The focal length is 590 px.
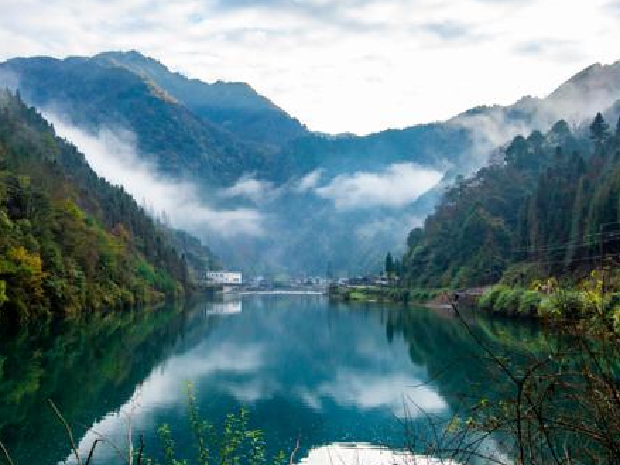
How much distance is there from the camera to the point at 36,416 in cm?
1667

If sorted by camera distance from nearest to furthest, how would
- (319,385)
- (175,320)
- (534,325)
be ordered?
1. (319,385)
2. (534,325)
3. (175,320)

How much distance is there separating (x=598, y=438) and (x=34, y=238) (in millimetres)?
49414

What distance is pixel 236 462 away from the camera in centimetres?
1241

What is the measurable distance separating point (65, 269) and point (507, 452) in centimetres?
4606

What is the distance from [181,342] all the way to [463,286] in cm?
4762

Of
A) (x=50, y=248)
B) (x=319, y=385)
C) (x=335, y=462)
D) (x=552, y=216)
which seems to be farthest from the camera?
(x=552, y=216)

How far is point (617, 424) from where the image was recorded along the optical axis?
3.31 metres

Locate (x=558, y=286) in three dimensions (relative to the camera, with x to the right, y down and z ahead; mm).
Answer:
(1869, 405, 4512)

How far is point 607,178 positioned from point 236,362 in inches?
1795

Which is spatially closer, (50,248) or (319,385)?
(319,385)

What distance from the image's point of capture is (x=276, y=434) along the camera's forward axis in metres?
15.9

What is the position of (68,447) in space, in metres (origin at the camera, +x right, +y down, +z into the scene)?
(-5.79, 5.15, 13.93)

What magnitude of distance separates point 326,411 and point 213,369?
33.6 feet

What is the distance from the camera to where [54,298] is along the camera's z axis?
47554 millimetres

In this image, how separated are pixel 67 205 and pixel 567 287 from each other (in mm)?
62273

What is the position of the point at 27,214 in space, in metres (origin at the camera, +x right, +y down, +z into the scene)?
(-23.51, -1.52, 48.30)

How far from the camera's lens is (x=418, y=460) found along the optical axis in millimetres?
10889

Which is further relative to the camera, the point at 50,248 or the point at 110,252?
the point at 110,252

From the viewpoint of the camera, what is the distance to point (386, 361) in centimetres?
3212

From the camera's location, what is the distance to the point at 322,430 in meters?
16.7

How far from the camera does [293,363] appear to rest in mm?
32398

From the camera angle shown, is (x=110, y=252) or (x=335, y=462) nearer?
(x=335, y=462)
